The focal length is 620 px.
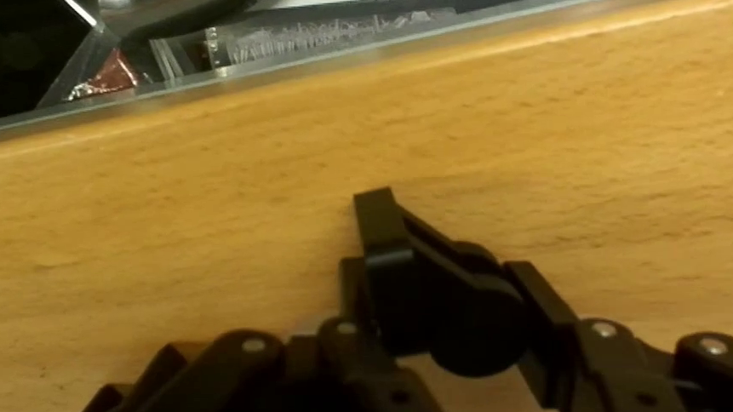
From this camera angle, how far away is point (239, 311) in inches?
7.41

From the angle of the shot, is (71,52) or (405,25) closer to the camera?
(405,25)

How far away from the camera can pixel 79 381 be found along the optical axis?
0.678ft

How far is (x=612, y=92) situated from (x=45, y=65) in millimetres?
264

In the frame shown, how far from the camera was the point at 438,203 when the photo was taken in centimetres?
16.8

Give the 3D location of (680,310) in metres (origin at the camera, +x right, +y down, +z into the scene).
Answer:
(0.083, 0.028, 0.172)

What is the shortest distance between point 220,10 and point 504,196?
15.7 cm

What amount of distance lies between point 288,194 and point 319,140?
0.72 inches

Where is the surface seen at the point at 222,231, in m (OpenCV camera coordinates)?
(-0.042, 0.007, 0.178)

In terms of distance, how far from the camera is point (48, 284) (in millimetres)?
193

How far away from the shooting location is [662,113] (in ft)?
0.501

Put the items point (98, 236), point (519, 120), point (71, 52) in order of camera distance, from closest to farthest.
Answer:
point (519, 120) < point (98, 236) < point (71, 52)

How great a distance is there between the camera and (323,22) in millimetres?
272

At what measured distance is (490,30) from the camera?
0.538 feet

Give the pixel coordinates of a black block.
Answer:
[455, 309]

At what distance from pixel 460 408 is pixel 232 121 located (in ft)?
0.358

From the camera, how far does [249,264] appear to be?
0.181 meters

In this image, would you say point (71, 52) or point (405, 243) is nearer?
point (405, 243)
